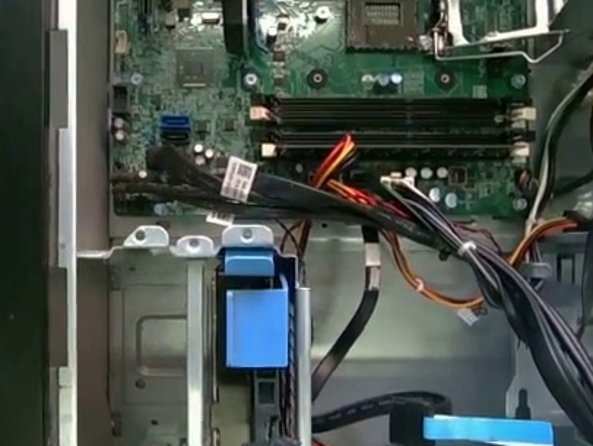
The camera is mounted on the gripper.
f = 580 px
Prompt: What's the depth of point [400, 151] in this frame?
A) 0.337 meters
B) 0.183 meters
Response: A

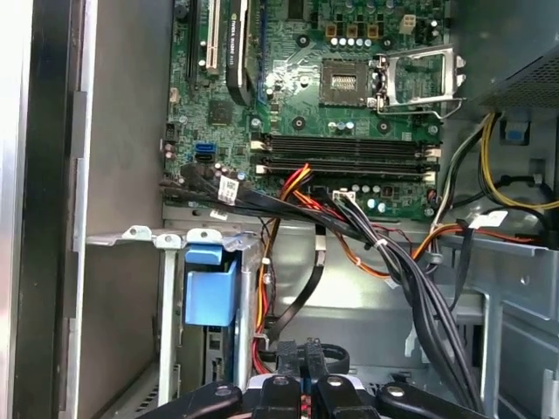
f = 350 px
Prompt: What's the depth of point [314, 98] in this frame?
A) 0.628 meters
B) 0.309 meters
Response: B

